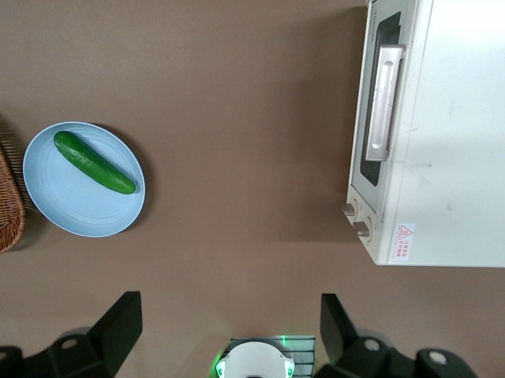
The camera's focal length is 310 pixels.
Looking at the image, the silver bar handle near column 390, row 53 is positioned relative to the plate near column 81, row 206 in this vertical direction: up.
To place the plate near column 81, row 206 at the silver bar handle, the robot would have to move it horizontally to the right in the image.
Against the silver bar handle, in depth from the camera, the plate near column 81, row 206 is farther.
